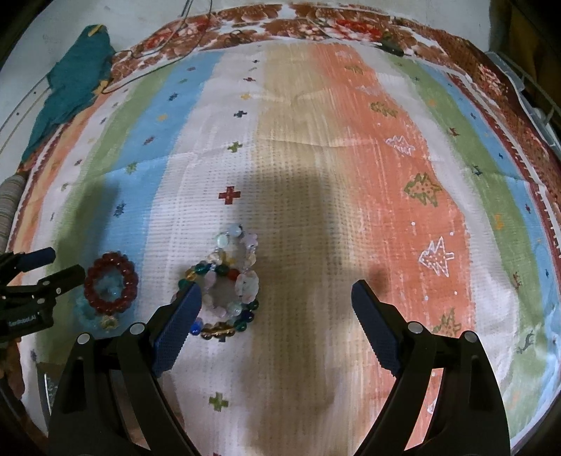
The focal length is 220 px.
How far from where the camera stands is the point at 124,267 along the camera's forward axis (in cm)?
16.8

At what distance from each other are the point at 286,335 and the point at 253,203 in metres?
0.111

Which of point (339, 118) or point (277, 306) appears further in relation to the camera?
point (339, 118)

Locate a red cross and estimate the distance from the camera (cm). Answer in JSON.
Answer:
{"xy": [229, 194], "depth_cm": 19.1}

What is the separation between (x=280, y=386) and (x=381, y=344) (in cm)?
8.9

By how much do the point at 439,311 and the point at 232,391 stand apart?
0.178 m

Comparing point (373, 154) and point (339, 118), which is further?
point (339, 118)

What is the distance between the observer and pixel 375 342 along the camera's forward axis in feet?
0.264

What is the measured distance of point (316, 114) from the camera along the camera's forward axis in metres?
0.235

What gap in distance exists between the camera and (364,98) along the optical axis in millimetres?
254

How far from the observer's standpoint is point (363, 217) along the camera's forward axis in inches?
6.91

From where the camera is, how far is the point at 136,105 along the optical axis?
306 millimetres

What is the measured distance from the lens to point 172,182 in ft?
0.672

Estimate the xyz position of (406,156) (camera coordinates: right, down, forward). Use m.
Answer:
(0.142, -0.082, 0.203)

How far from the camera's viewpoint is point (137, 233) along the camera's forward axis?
7.27 inches

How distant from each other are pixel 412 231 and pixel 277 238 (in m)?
0.122

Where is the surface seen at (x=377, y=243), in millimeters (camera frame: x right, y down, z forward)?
(81, 12, 167)

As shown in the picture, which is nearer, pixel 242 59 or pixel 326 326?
pixel 326 326
